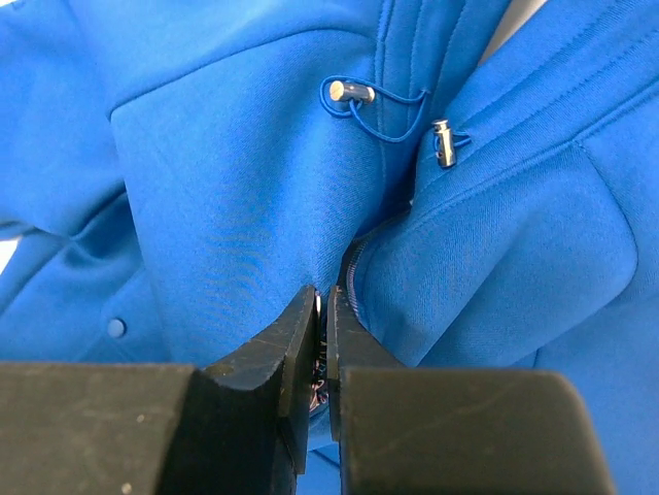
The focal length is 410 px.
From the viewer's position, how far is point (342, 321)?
106 millimetres

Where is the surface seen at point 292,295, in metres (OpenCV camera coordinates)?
(-0.019, 0.021, 0.170)

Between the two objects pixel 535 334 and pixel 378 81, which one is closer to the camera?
pixel 535 334

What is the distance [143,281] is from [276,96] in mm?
191

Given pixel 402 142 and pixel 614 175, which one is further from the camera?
pixel 402 142

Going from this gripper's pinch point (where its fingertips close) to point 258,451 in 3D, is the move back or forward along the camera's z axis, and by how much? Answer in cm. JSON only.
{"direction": "back", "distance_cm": 9.4}

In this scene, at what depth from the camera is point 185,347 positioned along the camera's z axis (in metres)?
0.19

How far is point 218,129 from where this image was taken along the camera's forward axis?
19.6 centimetres

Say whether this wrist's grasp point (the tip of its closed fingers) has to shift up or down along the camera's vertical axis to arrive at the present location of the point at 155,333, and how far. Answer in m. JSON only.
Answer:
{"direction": "down", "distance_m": 0.049}

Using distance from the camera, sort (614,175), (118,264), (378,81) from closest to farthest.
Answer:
(614,175)
(378,81)
(118,264)

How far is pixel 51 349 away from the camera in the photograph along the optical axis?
32.9 centimetres

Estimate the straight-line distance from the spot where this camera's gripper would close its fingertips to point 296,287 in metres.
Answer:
0.02

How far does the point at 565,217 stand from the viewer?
0.572 feet

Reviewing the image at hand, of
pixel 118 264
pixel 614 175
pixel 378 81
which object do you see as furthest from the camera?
pixel 118 264

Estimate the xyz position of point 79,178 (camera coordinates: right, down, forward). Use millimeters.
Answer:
(-180, -46, 279)

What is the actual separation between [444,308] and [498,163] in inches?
2.84

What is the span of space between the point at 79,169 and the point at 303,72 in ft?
0.62

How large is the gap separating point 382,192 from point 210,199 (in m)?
0.08

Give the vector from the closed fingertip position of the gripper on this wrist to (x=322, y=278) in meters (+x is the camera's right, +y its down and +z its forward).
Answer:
(-0.001, -0.005, 0.015)

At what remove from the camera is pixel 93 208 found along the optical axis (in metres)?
0.27

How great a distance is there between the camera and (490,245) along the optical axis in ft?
0.57

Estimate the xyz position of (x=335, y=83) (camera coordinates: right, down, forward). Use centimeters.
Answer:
(-0.2, -7.7, 19.1)

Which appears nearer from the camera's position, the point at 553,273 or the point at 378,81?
the point at 553,273

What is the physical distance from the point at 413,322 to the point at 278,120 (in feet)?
0.37

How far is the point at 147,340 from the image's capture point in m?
0.31

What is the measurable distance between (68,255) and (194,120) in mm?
195

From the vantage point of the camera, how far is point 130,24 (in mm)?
243
